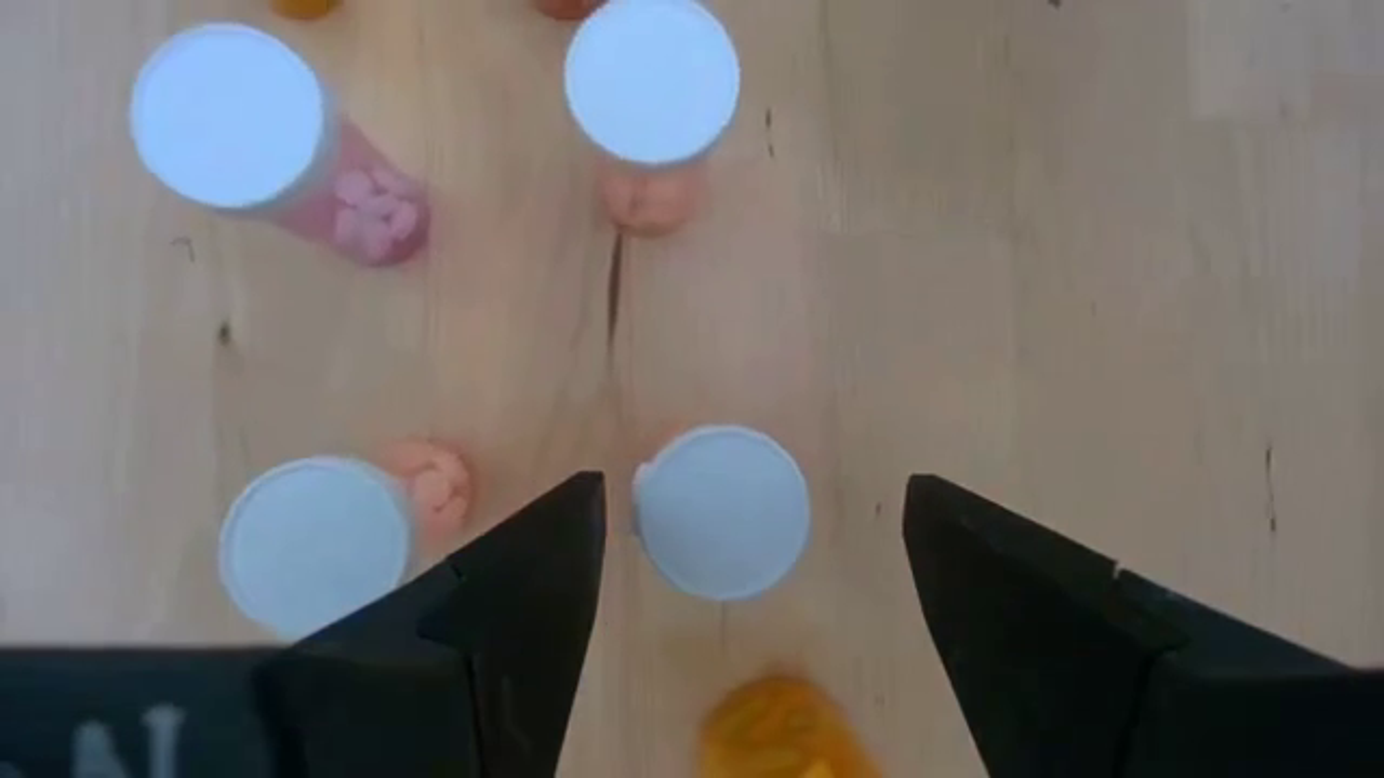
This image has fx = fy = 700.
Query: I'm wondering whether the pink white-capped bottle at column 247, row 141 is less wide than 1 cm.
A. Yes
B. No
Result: B
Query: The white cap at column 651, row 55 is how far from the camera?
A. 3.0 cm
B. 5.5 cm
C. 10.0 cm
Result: C
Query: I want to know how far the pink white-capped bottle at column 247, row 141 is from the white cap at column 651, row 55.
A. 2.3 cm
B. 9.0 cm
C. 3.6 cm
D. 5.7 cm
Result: D
